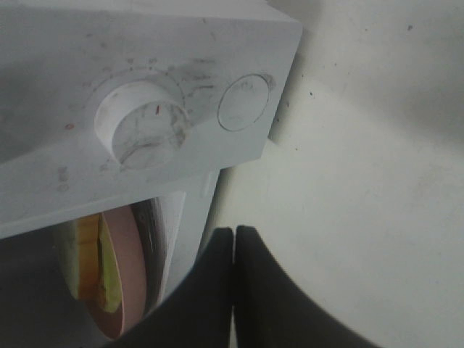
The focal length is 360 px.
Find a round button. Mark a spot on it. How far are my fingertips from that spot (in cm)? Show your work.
Where the fingertips would meet: at (232, 254), depth ≈ 12.0 cm
Round button: at (245, 98), depth ≈ 19.7 cm
Forward = object depth - fingertip depth = 19.7 - 12.0 = 7.7 cm
Right of the fingertips ≈ 0.7 cm
Down from the fingertips ≈ -6.5 cm
Straight-line distance = √(forward² + right² + down²) = √(7.7² + 0.7² + (-6.5)²) = 10.1 cm
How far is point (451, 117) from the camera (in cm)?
16.4
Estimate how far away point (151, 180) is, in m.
0.192
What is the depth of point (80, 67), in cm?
13.4
